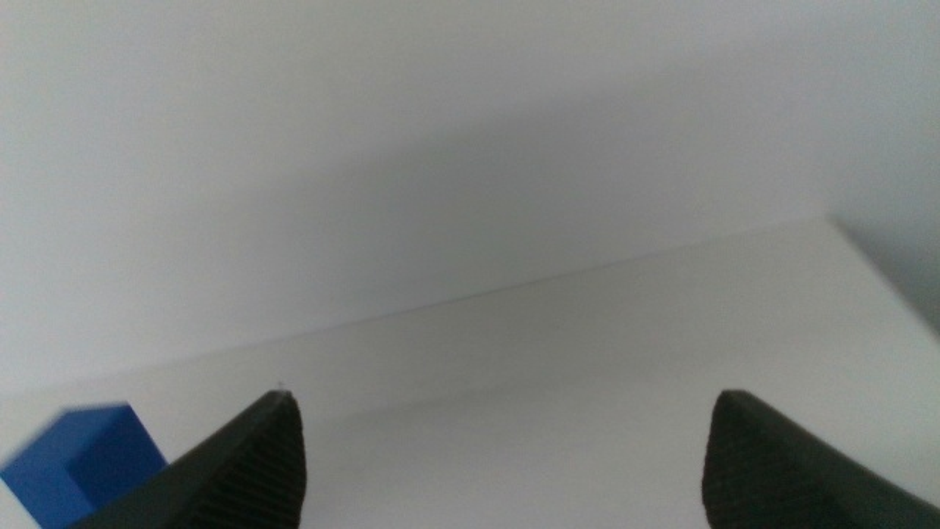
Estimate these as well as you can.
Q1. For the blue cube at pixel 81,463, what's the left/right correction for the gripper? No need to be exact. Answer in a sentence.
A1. The off-center distance of the blue cube at pixel 81,463 from the gripper centerline is 8 inches to the left.

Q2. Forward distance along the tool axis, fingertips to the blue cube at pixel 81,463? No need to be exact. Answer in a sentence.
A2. Along the gripper's pointing direction, the blue cube at pixel 81,463 lies ahead of the fingertips by 7 inches.

